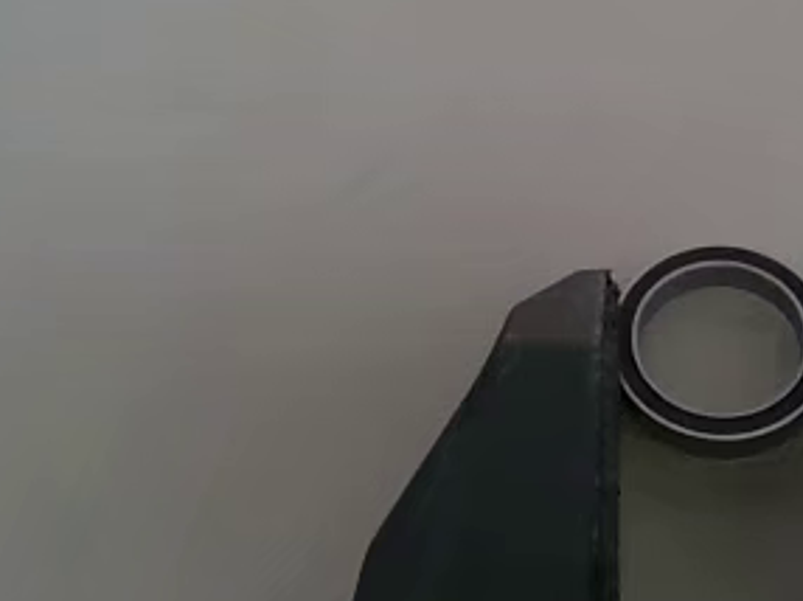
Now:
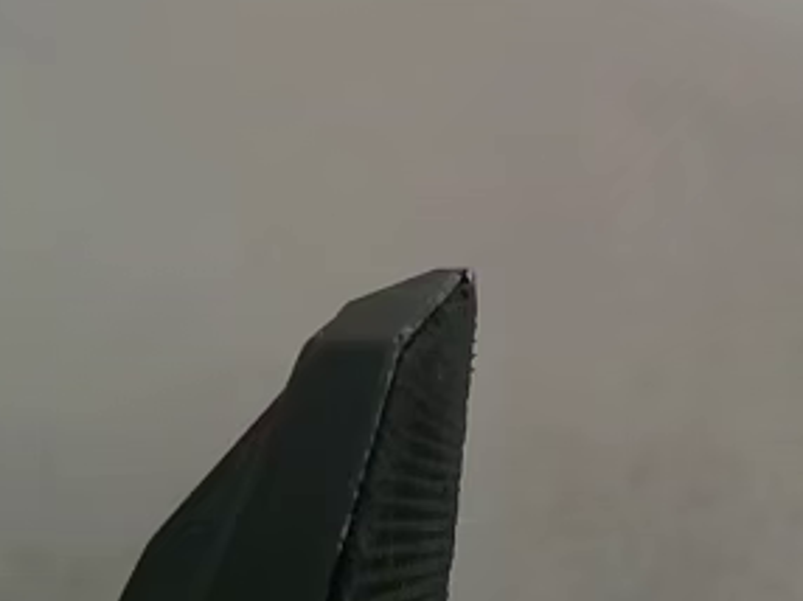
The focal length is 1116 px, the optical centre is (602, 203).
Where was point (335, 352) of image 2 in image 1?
on the gripper
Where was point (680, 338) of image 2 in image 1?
out of view
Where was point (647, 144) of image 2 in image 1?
out of view
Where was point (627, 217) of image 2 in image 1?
out of view
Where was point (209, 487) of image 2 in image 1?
on the gripper
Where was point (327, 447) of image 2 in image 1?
on the gripper
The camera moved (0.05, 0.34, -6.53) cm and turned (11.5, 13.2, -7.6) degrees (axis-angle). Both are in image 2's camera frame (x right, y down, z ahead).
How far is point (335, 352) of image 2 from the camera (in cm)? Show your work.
In image 1: it moves with the camera, so can't triangulate
Depth ≈ 7.9 cm
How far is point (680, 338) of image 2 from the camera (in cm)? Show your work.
In image 1: out of view, so can't triangulate
Depth ≈ 18.9 cm
